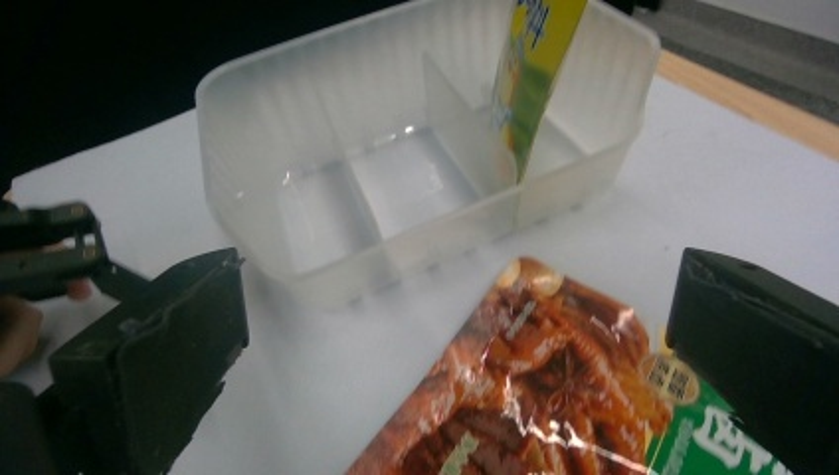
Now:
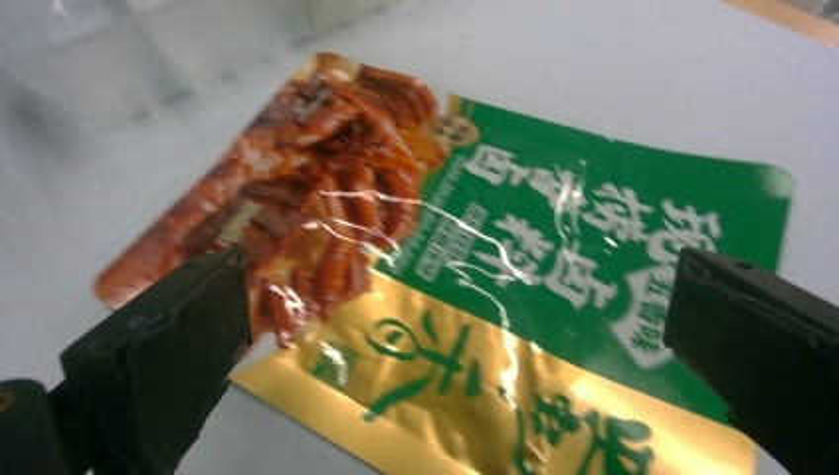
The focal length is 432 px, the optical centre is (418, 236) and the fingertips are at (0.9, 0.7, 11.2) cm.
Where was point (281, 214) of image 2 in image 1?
[500, 458]
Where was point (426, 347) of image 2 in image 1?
out of view
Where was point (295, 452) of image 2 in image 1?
out of view
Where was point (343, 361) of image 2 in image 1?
out of view
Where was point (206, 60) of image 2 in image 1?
[419, 258]
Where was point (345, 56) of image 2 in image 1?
[547, 264]
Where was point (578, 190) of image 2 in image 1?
out of view
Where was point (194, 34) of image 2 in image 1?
[419, 246]
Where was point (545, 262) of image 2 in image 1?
out of view
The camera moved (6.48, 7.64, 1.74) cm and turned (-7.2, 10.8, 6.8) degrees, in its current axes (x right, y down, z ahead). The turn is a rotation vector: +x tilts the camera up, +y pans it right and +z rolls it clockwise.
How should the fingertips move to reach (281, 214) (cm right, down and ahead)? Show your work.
Same point in image 1: (500, 458)
Lens distortion: small
With the camera's turn undone = (500, 458) rotated by (7.2, -10.8, -6.8) degrees = (436, 384)
Shift in y = 384 - 214 = 170 px
Pixels from centre = 384 - 236 = 148 px
Depth = (focal length · move down - pixels from centre · move ahead) / shift = (432 · 7.64 - 148 · 1.74) / 170 = (3300.48 - 257.52) / 170 = 3042.96 / 170 = 17.9 cm
Right of the camera = (x - centre x) · depth / focal length = (281 - 418) · 17.9 / 432 = -5.7 cm
Down from the camera = (y - centre y) · depth / focal length = (214 - 236) · 17.9 / 432 = -0.9 cm
Offset = (right, down, depth) - fingertips = (-5.7, -0.9, 17.9) - (0.9, 0.7, 11.2) = (-6.6, -1.6, 6.7) cm
Between the fingers? no
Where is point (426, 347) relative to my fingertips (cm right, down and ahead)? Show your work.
Same point in image 1: out of view, so can't triangulate
Depth by eye ≈ 15.2 cm
Right of the camera = (x - centre x) · depth / focal length = (426 - 418) · 15.2 / 432 = 0.3 cm
Down from the camera = (y - centre y) · depth / focal length = (347 - 236) · 15.2 / 432 = 3.9 cm
Offset = (right, down, depth) - fingertips = (0.3, 3.9, 15.2) - (0.9, 0.7, 11.2) = (-0.6, 3.2, 4.0) cm
Between the fingers? no
